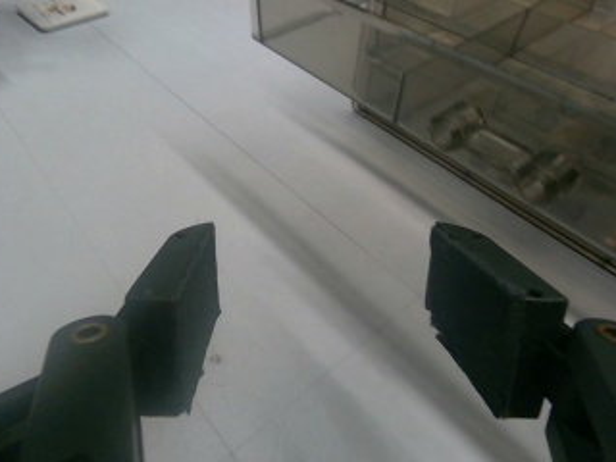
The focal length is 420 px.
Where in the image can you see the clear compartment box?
[495,106]

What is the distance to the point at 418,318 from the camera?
16.7cm

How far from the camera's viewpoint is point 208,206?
0.199 m

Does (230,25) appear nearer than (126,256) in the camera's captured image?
No

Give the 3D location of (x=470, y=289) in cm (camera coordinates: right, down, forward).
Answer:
(3.2, 1.2, 8.5)

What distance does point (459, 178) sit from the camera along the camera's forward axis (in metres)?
0.223

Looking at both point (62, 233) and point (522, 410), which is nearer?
point (522, 410)

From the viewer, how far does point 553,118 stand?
0.095 meters

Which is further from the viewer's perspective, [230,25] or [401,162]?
[230,25]

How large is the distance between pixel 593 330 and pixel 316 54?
4.93 inches

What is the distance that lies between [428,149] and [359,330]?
4.62 inches

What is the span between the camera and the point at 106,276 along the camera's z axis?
0.170m

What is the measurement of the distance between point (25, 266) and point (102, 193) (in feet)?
0.162

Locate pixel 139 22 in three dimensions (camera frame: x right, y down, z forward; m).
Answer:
(-0.138, -0.171, 0.334)

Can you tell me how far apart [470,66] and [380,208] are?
104mm

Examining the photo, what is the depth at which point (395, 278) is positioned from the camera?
179mm

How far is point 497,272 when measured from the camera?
0.259 feet

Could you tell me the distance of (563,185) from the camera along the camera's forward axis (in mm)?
98
